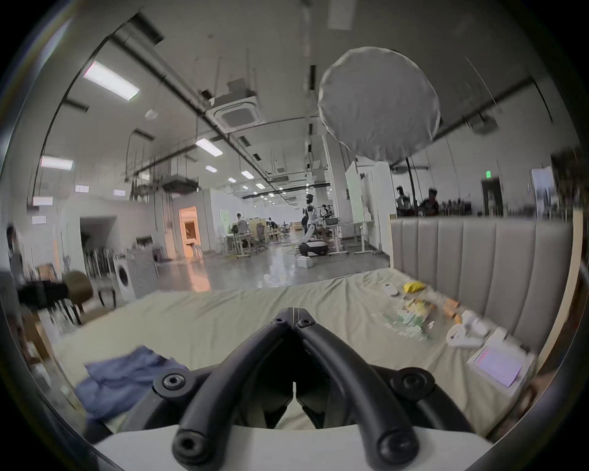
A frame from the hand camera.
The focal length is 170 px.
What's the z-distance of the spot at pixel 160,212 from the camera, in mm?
About 6190 mm.

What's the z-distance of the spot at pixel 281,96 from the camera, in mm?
About 4526 mm.

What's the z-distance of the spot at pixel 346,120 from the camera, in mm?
About 1012 mm.

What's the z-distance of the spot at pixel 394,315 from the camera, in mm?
About 580 mm.

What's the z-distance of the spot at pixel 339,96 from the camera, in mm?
About 885 mm.

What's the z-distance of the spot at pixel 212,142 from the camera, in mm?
About 4415 mm.

